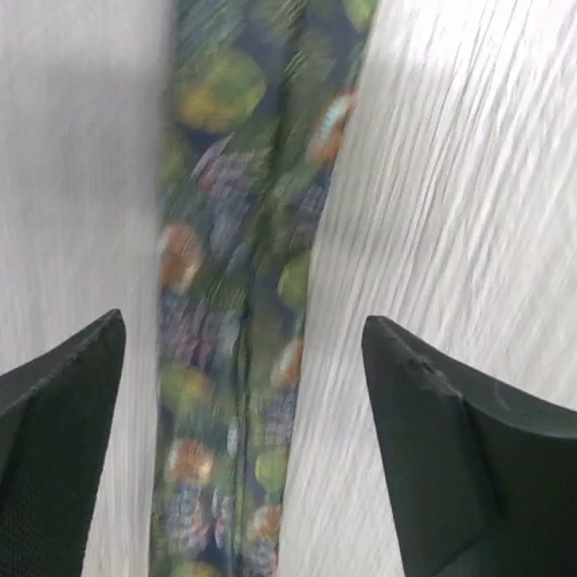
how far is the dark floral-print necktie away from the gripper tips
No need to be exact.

3 inches.

